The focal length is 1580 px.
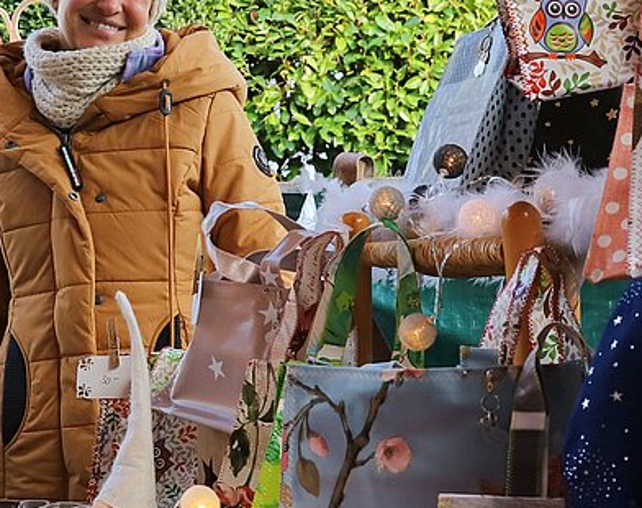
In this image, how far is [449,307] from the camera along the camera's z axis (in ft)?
12.7

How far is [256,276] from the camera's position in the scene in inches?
68.3

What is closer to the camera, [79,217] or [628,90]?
[628,90]

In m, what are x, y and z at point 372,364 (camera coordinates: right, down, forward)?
(0.05, 0.11, 1.59)

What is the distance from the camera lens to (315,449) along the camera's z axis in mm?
1420

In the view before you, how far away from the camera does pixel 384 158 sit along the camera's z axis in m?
6.94

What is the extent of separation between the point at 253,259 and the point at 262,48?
5538 mm

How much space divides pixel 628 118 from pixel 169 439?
0.93m

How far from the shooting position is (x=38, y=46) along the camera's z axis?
105 inches

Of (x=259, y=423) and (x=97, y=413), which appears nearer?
(x=259, y=423)

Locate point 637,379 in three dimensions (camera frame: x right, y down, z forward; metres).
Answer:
(0.23, 0.09, 1.18)

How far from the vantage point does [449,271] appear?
1591mm

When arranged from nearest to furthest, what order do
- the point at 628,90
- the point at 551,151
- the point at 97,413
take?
the point at 628,90 → the point at 551,151 → the point at 97,413

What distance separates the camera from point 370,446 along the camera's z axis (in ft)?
4.61

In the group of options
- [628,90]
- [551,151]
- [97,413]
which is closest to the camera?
[628,90]

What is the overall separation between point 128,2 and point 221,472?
1.12 metres

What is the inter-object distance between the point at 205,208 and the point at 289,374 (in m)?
1.29

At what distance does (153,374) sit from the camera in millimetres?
2043

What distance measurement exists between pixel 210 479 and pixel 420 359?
1.67ft

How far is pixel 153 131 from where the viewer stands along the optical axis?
8.68ft

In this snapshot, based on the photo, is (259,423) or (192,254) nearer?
(259,423)

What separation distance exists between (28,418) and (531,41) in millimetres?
1467

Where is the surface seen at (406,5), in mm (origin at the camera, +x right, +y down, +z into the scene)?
(380, -1105, 7145)
